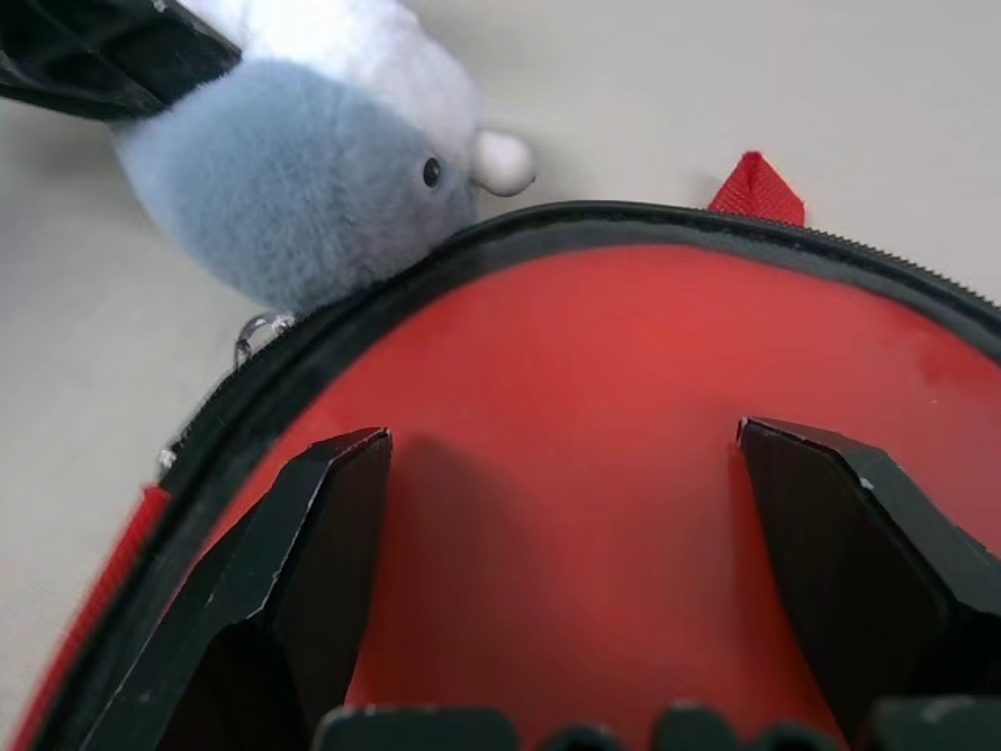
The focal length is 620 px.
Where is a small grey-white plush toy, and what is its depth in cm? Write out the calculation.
Position in the image: (315, 171)
Edges: (177, 240), (427, 37)
Size in pixels = √((427 − 177)² + (240 − 37)²) = 322 px
Actual size ≈ 6.4 cm
Distance from the camera = focal length × actual size ÷ size in pixels = 620 × 6.4 ÷ 322 = 12.3 cm
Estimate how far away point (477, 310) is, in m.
0.122
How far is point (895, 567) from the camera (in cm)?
6.5
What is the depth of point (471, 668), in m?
0.089
